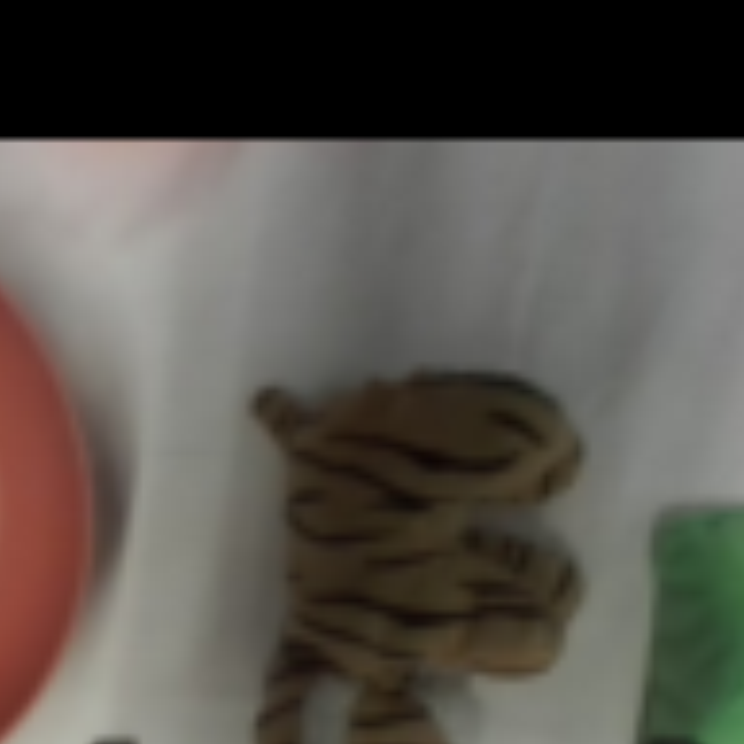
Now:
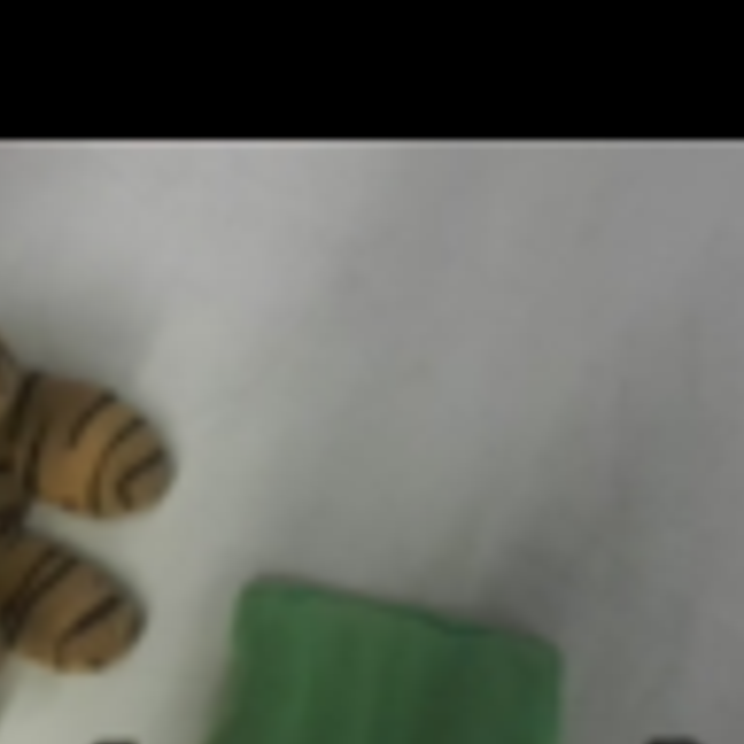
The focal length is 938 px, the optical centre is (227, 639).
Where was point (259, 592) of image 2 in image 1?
[677, 525]
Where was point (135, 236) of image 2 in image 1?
[503, 265]
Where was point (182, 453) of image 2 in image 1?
[583, 432]
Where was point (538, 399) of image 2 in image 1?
out of view
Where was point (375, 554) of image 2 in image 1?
out of view
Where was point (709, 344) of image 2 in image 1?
out of view
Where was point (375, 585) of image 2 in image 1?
out of view
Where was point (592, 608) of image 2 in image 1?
out of view
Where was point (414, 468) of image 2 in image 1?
out of view
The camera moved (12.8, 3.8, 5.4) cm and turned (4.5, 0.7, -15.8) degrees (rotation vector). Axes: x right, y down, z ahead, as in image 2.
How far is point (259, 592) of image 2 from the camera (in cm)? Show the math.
Match in image 1: (677, 525)
Lens distortion: small
Corrected for the turn = (677, 525) rotated by (-4.5, -0.7, 15.8) degrees = (666, 723)
Shift in x = 666 − 259 = 407 px
Pixels from centre = 666 − 227 = 439 px
Depth = (focal length × move right − pixels from centre × move ahead) ÷ shift = (938 × 12.8 − 439 × 5.4) ÷ 407 = (12006.4 − 2370.6) ÷ 407 = 9635.8 ÷ 407 = 23.7 cm
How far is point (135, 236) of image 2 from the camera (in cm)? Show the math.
Match in image 1: (503, 265)
Lens distortion: small
Corrected for the turn = (503, 265) rotated by (-4.5, -0.7, 15.8) degrees = (563, 433)
Shift in x = 563 − 135 = 428 px
Pixels from centre = 563 − 227 = 336 px
Depth = (focal length × move right − pixels from centre × move ahead) ÷ shift = (938 × 12.8 − 336 × 5.4) ÷ 428 = (12006.4 − 1814.4) ÷ 428 = 10192 ÷ 428 = 23.8 cm
